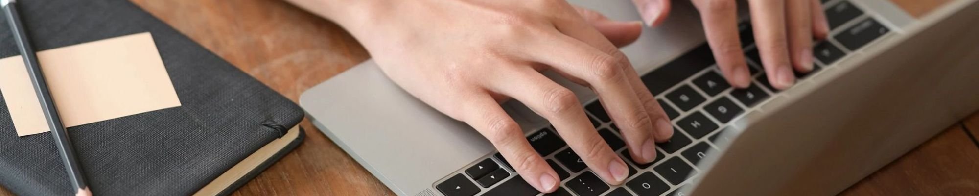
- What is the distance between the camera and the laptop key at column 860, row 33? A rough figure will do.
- ~68 cm.
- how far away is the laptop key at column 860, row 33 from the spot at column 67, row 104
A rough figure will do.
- ~38 cm.
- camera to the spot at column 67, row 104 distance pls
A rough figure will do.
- ~59 cm.
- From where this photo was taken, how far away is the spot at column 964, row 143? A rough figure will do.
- ~63 cm.
